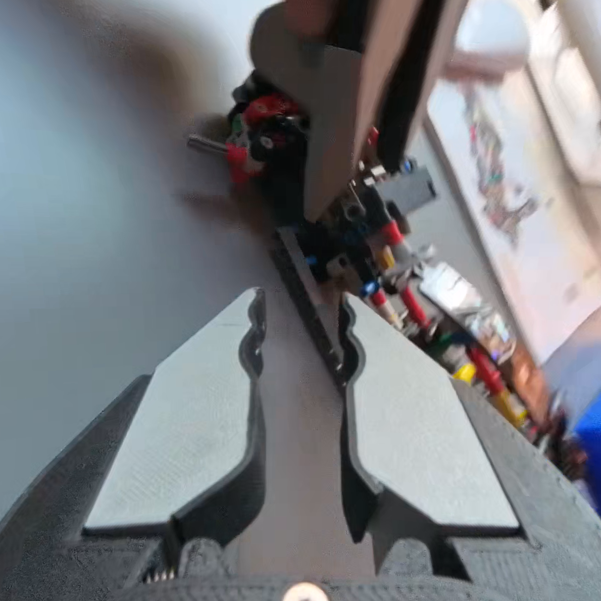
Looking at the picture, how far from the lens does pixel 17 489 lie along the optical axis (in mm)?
108

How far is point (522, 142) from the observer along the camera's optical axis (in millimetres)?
404

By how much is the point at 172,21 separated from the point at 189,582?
0.737ft

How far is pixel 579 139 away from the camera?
1.733ft

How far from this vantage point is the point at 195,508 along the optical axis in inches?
2.46

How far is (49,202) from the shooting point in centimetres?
13.9

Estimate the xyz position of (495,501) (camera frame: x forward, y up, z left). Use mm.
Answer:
(64, -34, -33)

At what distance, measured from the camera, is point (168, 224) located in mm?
162

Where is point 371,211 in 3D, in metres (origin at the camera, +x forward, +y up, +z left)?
(0.162, 0.034, -0.028)

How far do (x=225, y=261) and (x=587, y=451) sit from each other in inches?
11.85

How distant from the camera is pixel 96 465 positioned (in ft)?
0.23

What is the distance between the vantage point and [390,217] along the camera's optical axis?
16.1cm

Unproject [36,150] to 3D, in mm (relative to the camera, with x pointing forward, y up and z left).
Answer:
(142, 50, 90)

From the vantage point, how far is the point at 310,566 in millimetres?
146

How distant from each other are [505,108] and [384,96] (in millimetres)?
279
